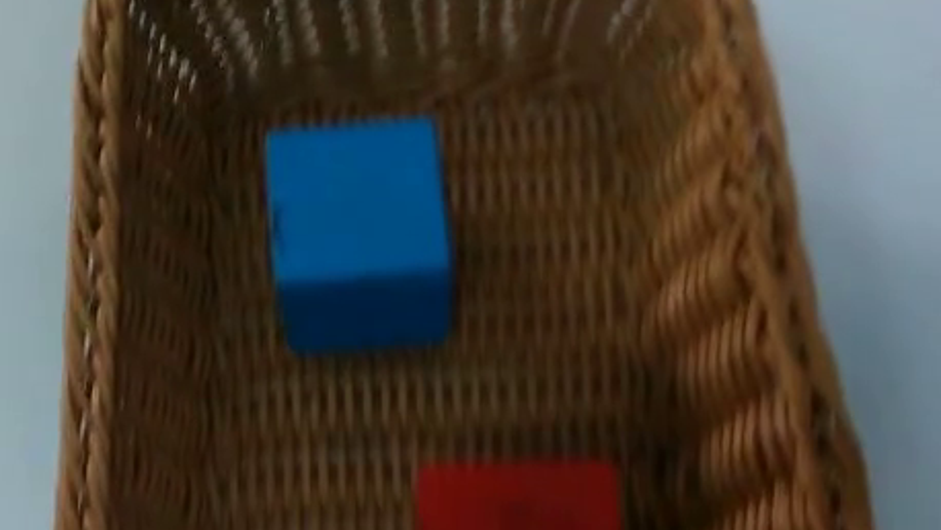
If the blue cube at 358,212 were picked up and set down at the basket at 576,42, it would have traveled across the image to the right.
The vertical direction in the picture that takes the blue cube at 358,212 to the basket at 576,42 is up.
